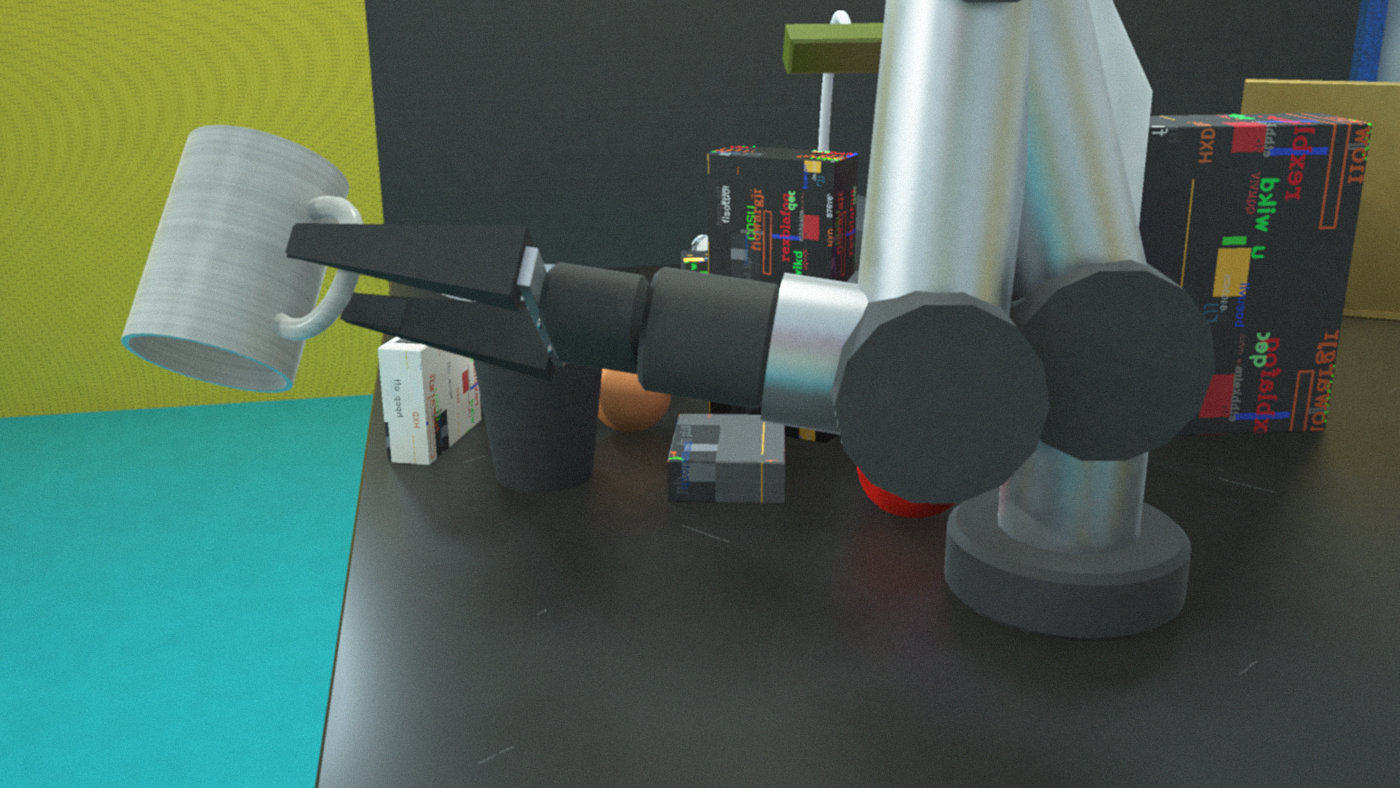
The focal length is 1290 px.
Camera-to-mug at (239, 262) range?
=> 0.578 metres.
Length of the straight line joining the mug at (239, 262) and the box at (726, 460)?
=> 0.302 metres.
Which lies at the greater depth: pixel (1047, 489) or the box at (726, 460)?
=> The box at (726, 460).
